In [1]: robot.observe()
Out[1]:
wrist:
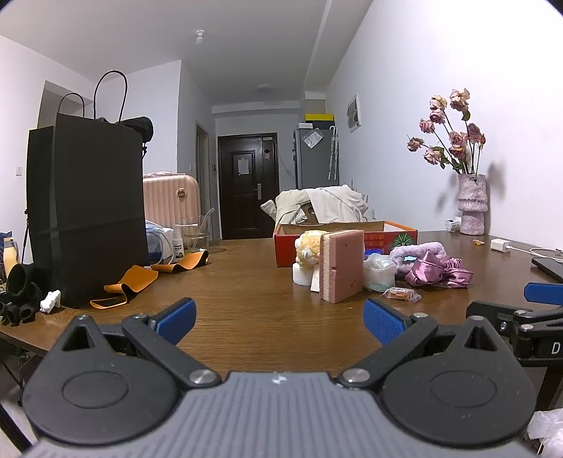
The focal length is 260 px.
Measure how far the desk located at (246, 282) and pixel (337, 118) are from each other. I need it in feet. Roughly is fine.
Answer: 10 feet.
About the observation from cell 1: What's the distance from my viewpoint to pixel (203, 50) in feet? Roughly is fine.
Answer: 8 feet.
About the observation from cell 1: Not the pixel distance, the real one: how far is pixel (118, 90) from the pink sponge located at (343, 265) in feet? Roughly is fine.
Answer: 12 feet.
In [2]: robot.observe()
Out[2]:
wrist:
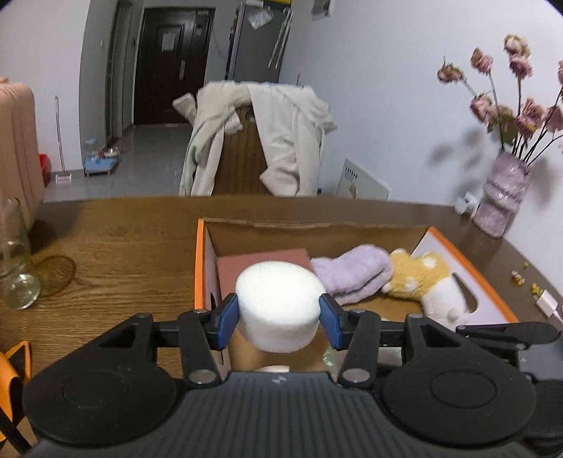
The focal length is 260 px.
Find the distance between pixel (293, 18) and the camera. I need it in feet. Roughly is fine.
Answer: 7 feet.
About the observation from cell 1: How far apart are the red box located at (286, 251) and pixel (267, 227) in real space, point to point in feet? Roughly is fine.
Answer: 15 feet.
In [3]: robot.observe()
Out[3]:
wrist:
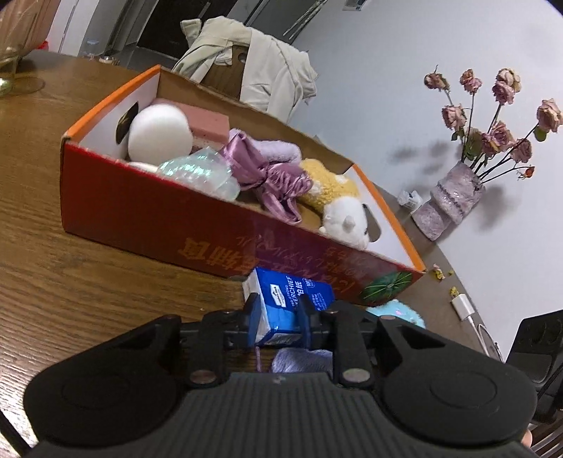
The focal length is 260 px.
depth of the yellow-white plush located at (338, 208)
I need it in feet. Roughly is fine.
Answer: 1 foot.
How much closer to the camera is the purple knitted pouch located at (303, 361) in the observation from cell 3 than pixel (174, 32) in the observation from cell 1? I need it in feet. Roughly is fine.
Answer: 6 feet.
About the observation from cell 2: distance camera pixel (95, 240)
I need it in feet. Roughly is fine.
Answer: 1 foot.
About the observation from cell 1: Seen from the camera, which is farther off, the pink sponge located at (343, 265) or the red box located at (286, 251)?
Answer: The red box.
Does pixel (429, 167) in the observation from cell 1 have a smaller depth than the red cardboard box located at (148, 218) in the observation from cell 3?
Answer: No.
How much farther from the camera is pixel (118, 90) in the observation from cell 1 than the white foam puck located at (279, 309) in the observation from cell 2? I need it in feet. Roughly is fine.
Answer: 8 feet.
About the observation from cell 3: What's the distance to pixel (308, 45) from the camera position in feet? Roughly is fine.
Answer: 6 feet.
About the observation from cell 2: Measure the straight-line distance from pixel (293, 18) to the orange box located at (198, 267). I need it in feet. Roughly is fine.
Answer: 9 feet.
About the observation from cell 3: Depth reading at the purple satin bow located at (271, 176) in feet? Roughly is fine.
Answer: 1 foot.
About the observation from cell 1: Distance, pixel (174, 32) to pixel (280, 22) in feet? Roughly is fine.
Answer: 4 feet.
